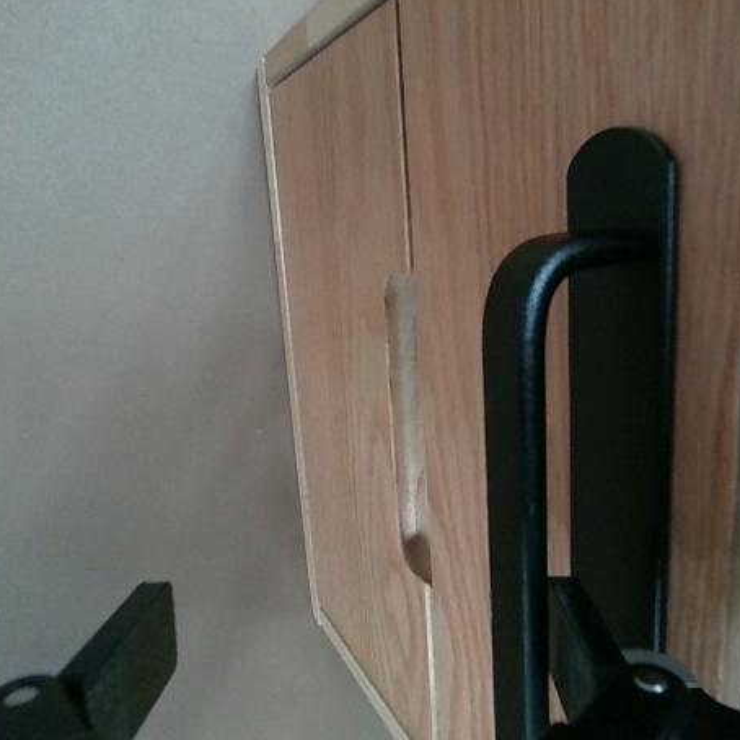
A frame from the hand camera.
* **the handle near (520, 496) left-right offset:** Right: 0.04 m.
